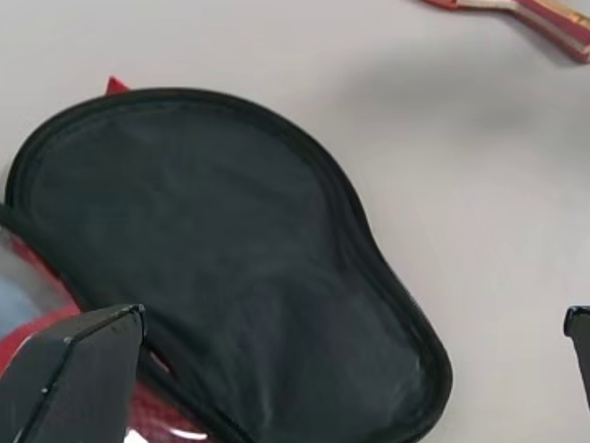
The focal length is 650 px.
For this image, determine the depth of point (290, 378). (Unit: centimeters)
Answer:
26.2 centimeters
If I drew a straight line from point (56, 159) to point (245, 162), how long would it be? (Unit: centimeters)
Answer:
9.9 centimeters
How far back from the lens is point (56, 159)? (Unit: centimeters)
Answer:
34.1 centimeters
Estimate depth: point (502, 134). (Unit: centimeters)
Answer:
40.7 centimeters
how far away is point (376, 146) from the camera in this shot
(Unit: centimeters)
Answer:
39.0 centimeters
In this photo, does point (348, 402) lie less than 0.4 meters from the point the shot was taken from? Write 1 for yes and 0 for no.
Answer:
1
